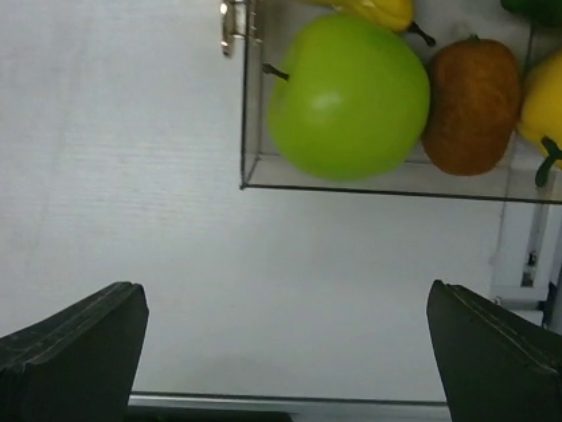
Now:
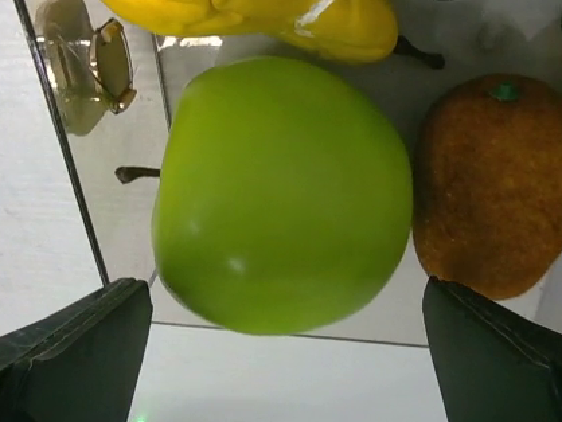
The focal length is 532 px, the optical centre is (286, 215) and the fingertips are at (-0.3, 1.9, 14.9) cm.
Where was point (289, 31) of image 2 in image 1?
[360, 1]
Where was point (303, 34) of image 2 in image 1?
[367, 4]
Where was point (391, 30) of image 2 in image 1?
[411, 12]
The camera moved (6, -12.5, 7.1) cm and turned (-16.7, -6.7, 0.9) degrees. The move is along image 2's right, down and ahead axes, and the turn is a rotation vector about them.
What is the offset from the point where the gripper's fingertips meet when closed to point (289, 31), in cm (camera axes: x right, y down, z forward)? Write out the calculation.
Same point in image 1: (360, 1)
Lens distortion: small
Without the rotation = (360, 1) rotated by (16.7, 6.7, -0.9) degrees = (440, -222)
Disparity in y = -222 - 31 = -253 px
Pixels from centre = -222 - 215 = -437 px
Depth = (focal length · move down - pixels from centre · move ahead) / disparity = (532 · (-12.5) - (-437) · 7.1) / (-253) = (-6650 - (-3102.7)) / (-253) = -3547.3 / (-253) = 14.0 cm
Right of the camera = (x - centre x) · depth / focal length = (289 - 286) · 14.0 / 532 = 0.1 cm
Down from the camera = (y - centre y) · depth / focal length = (31 - 215) · 14.0 / 532 = -4.8 cm
Offset = (right, down, depth) - fingertips = (0.1, -4.8, 14.0) - (-0.3, 1.9, 14.9) = (0.4, -6.7, -0.9) cm
Between the fingers? no
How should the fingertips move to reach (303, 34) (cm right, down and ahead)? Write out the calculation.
Same point in image 1: (367, 4)
Lens distortion: small
Without the rotation = (367, 4) rotated by (16.7, 6.7, -0.9) degrees = (449, -218)
Disparity in y = -218 - 34 = -252 px
Pixels from centre = -218 - 215 = -433 px
Depth = (focal length · move down - pixels from centre · move ahead) / disparity = (532 · (-12.5) - (-433) · 7.1) / (-252) = (-6650 - (-3074.3)) / (-252) = -3575.7 / (-252) = 14.2 cm
Right of the camera = (x - centre x) · depth / focal length = (303 - 286) · 14.2 / 532 = 0.5 cm
Down from the camera = (y - centre y) · depth / focal length = (34 - 215) · 14.2 / 532 = -4.8 cm
Offset = (right, down, depth) - fingertips = (0.5, -4.8, 14.2) - (-0.3, 1.9, 14.9) = (0.8, -6.7, -0.7) cm
Between the fingers? no
